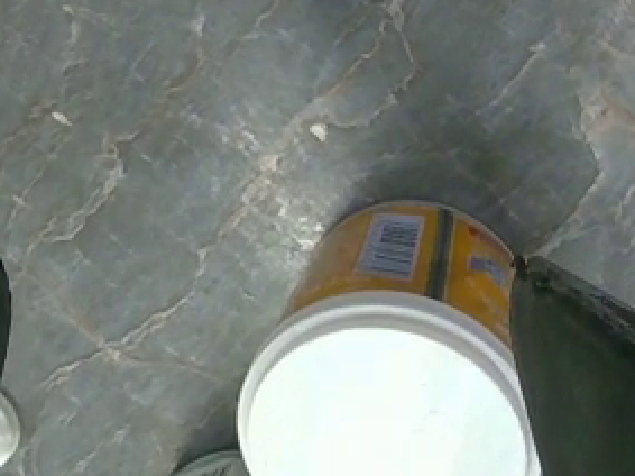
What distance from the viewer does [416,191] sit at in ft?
0.81

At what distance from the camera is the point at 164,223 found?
26.7cm

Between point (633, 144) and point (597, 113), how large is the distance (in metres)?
0.01

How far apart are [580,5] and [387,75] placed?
5.2cm

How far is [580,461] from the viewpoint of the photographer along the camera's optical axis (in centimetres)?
12.2

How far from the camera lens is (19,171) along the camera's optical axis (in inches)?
10.61

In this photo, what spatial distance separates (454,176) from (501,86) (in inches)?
1.09

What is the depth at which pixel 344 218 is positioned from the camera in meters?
0.26

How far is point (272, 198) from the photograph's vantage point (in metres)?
0.26

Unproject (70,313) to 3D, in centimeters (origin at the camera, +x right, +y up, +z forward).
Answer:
(-8.1, -2.4, 28.5)

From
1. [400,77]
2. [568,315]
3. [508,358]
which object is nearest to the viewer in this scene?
[568,315]

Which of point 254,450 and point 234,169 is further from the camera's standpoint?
point 234,169

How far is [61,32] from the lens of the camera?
9.85 inches

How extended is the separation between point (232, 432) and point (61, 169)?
0.332 ft

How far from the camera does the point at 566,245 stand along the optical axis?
9.67 inches

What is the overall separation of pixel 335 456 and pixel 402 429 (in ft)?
0.06

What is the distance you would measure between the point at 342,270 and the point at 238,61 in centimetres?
7.3

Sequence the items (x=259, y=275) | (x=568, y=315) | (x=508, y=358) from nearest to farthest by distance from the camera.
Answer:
1. (x=568, y=315)
2. (x=508, y=358)
3. (x=259, y=275)

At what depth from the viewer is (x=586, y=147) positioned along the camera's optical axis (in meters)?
0.23

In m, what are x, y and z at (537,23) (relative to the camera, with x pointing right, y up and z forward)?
(0.056, 0.055, 0.225)

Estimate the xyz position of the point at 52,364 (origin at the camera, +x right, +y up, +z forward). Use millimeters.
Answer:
(-90, -43, 293)

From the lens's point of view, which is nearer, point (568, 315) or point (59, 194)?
point (568, 315)

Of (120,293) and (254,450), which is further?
(120,293)
